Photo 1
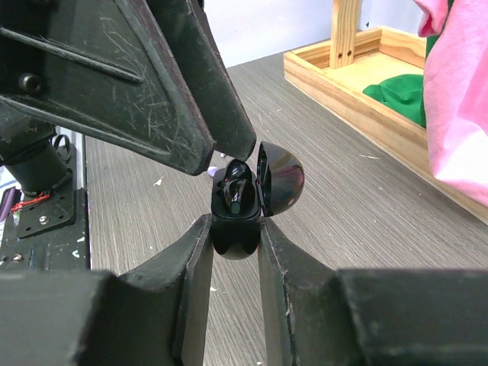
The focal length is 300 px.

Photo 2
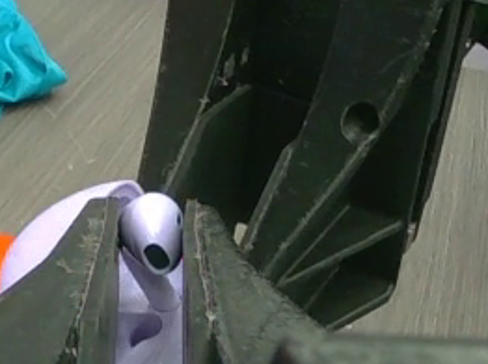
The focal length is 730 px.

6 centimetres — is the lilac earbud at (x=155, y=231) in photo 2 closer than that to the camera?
No.
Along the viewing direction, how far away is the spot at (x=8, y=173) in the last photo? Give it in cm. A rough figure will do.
Approx. 55 centimetres.
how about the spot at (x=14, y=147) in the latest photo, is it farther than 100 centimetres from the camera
No.
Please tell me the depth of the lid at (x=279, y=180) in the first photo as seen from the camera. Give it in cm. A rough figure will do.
Approx. 11 centimetres.
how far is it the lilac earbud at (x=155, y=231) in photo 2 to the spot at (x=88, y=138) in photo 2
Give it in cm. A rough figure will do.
Approx. 48 centimetres.
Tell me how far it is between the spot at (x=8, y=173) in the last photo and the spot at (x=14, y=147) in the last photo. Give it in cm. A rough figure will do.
Approx. 3 centimetres.
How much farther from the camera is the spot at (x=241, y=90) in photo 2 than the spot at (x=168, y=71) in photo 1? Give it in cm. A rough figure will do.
11 centimetres.
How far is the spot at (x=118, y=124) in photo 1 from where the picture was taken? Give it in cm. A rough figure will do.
Approx. 10 centimetres.
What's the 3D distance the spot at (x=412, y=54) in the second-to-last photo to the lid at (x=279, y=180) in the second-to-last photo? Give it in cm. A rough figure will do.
Approx. 60 centimetres.
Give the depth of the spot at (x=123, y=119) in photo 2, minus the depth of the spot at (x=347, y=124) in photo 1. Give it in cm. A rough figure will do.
15 centimetres.
